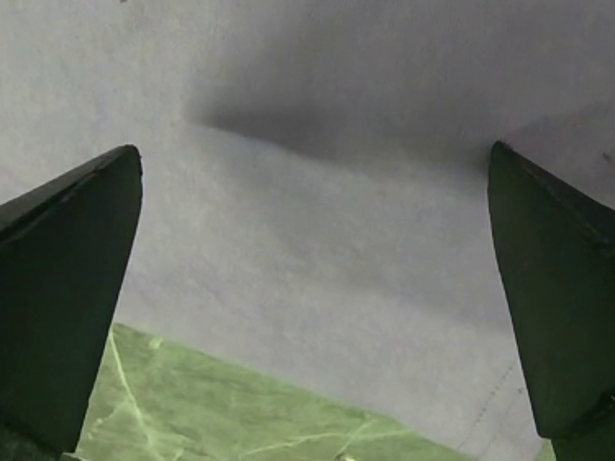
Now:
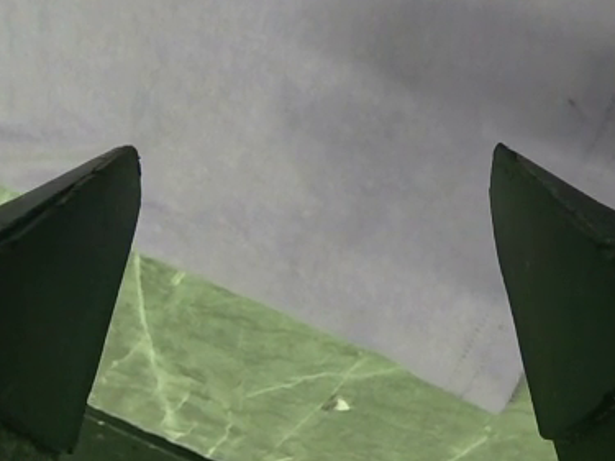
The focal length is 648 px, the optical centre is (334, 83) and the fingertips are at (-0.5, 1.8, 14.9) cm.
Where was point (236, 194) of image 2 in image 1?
[206, 254]
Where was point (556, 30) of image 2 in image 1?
[589, 73]
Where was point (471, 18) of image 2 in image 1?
[480, 60]
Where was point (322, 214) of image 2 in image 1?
[307, 275]
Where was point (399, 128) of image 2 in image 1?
[393, 184]
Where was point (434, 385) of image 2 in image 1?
[447, 447]
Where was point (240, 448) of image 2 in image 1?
out of view
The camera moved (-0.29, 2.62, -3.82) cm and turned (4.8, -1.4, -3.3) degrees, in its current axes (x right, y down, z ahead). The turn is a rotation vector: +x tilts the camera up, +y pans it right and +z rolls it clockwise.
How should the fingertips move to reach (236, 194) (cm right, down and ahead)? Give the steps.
Same point in image 1: (206, 254)
Lens distortion: small
Corrected for the turn = (206, 254) rotated by (-4.8, 1.4, 3.3) degrees = (208, 305)
Parallax in y = 305 - 194 = 111 px
Pixels from centre = 305 - 83 = 222 px
Depth = (focal length * move down - pixels from centre * move ahead) / parallax = (648 * 2.62 - 222 * (-3.82)) / 111 = (1697.76 - (-848.04)) / 111 = 2545.8 / 111 = 22.9 cm
Right of the camera = (x - centre x) * depth / focal length = (236 - 334) * 22.9 / 648 = -3.5 cm
Down from the camera = (y - centre y) * depth / focal length = (194 - 83) * 22.9 / 648 = 3.9 cm
Offset = (right, down, depth) - fingertips = (-3.5, 3.9, 22.9) - (-0.5, 1.8, 14.9) = (-3.0, 2.1, 8.0) cm
If I closed now, would that point be between the fingertips? no
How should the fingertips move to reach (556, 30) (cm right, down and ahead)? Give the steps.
Same point in image 1: (589, 73)
Lens distortion: small
Corrected for the turn = (589, 73) rotated by (-4.8, 1.4, 3.3) degrees = (607, 143)
Parallax in y = 143 - 30 = 113 px
Pixels from centre = 143 - 83 = 60 px
Depth = (focal length * move down - pixels from centre * move ahead) / parallax = (648 * 2.62 - 60 * (-3.82)) / 113 = (1697.76 - (-229.2)) / 113 = 1926.96 / 113 = 17.1 cm
Right of the camera = (x - centre x) * depth / focal length = (556 - 334) * 17.1 / 648 = 5.9 cm
Down from the camera = (y - centre y) * depth / focal length = (30 - 83) * 17.1 / 648 = -1.4 cm
Offset = (right, down, depth) - fingertips = (5.9, -1.4, 17.1) - (-0.5, 1.8, 14.9) = (6.4, -3.2, 2.2) cm
If I closed now, would that point be between the fingertips? no
